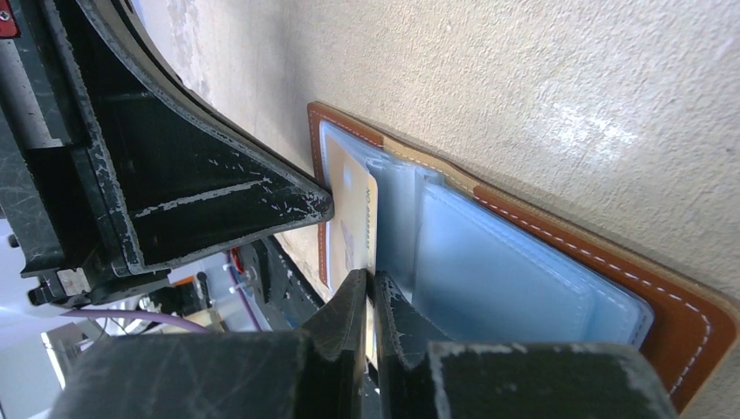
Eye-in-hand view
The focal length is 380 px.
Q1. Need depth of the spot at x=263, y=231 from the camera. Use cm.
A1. approximately 16.2 cm

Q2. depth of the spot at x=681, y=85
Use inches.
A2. approximately 2.5 in

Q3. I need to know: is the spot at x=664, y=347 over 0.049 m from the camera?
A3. yes

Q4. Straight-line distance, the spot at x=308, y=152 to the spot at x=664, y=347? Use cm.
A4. approximately 16.2 cm

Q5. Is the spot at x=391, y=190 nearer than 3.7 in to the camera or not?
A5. no

